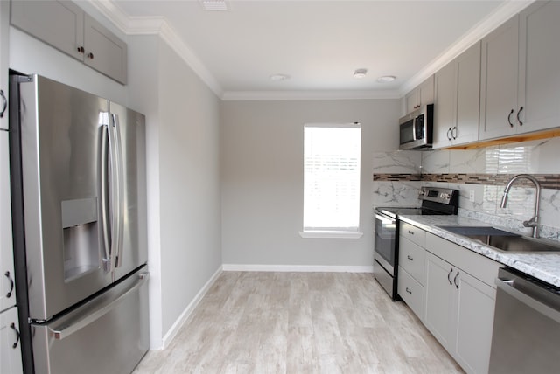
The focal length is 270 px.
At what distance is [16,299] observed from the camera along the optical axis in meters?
1.25

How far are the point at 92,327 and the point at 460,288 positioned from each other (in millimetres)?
2331

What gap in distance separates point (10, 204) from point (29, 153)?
0.24 metres

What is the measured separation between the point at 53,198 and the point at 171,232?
3.51ft

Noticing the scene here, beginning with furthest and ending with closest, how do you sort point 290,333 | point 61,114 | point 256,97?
1. point 256,97
2. point 290,333
3. point 61,114

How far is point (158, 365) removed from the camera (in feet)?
6.60

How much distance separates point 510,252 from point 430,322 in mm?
1070

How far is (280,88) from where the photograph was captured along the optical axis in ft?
12.1

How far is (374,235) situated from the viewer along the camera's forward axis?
3.90 m

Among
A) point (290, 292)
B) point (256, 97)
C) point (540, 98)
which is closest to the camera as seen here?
point (540, 98)

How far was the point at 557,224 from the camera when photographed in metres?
1.82

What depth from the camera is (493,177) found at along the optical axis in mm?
2422

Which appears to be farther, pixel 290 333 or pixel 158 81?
pixel 290 333

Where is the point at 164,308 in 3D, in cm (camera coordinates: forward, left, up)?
(220, 93, -98)

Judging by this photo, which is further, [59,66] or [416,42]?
[416,42]

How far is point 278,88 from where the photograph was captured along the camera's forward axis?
12.2ft

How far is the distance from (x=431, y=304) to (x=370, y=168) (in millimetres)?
2039

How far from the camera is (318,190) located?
398cm

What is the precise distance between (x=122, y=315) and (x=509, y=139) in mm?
3060

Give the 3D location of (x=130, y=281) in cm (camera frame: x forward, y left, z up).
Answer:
(188, 102, -65)

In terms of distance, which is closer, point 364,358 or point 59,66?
point 59,66

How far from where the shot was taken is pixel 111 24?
6.22 feet

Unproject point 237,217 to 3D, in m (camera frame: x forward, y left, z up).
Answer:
(4.03, 0.62, -0.44)
